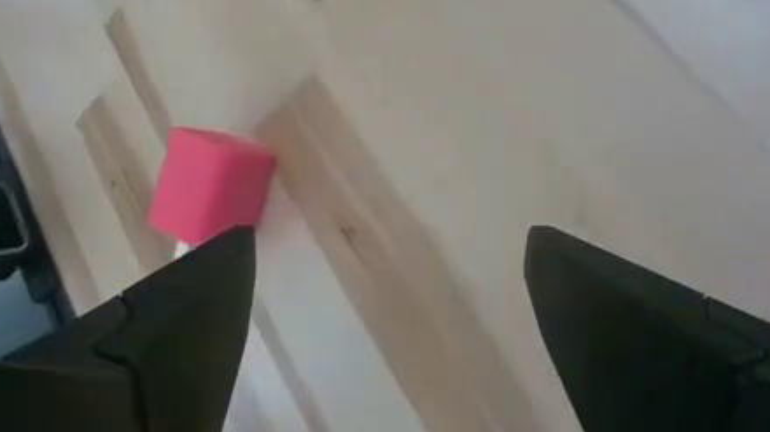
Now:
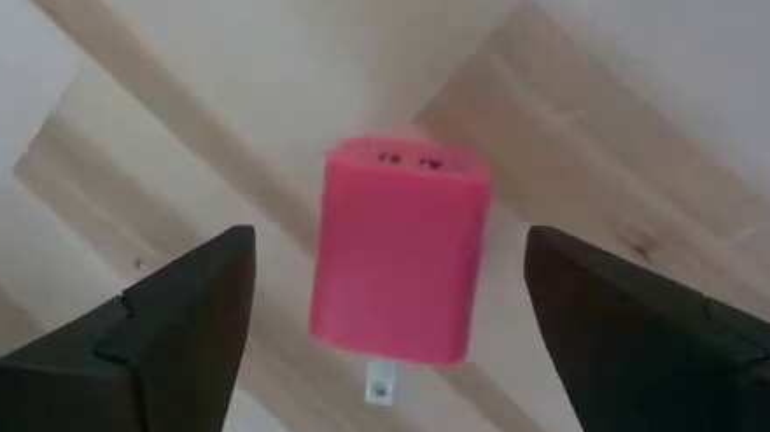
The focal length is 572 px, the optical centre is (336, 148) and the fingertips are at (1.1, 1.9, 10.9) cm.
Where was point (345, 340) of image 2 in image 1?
[164, 225]
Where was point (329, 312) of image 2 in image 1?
[157, 209]
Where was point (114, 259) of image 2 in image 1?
[105, 180]
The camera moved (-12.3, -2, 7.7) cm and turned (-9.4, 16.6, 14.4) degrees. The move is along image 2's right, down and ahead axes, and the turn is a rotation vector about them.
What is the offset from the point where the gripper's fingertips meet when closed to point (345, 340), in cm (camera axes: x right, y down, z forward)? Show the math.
Same point in image 1: (164, 225)
Lens distortion: small
Without the rotation = (164, 225) rotated by (9.4, -16.6, -14.4) degrees = (-17, 203)
Disparity in x = -17 - 345 = -362 px
Pixels from centre = -17 - 336 = -353 px
Depth = (focal length * move right - pixels from centre * move ahead) / disparity = (572 * (-12.3) - (-353) * 7.7) / (-362) = (-7035.6 - (-2718.1)) / (-362) = -4317.5 / (-362) = 11.9 cm
Right of the camera = (x - centre x) * depth / focal length = (345 - 336) * 11.9 / 572 = 0.2 cm
Down from the camera = (y - centre y) * depth / focal length = (340 - 148) * 11.9 / 572 = 4.0 cm
Offset = (right, down, depth) - fingertips = (0.2, 4.0, 11.9) - (1.1, 1.9, 10.9) = (-0.9, 2.1, 1.0) cm
Is that point where the fingertips would close? no
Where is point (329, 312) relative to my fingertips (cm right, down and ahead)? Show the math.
Same point in image 1: (157, 209)
Lens distortion: small
Without the rotation = (157, 209) rotated by (9.4, -16.6, -14.4) degrees = (-32, 188)
Disparity in x = -32 - 329 = -361 px
Pixels from centre = -32 - 336 = -368 px
Depth = (focal length * move right - pixels from centre * move ahead) / disparity = (572 * (-12.3) - (-368) * 7.7) / (-361) = (-7035.6 - (-2833.6)) / (-361) = -4202 / (-361) = 11.6 cm
Right of the camera = (x - centre x) * depth / focal length = (329 - 336) * 11.6 / 572 = -0.1 cm
Down from the camera = (y - centre y) * depth / focal length = (312 - 148) * 11.6 / 572 = 3.3 cm
Offset = (right, down, depth) - fingertips = (-0.1, 3.3, 11.6) - (1.1, 1.9, 10.9) = (-1.2, 1.4, 0.7) cm
Is that point where the fingertips would close? maybe
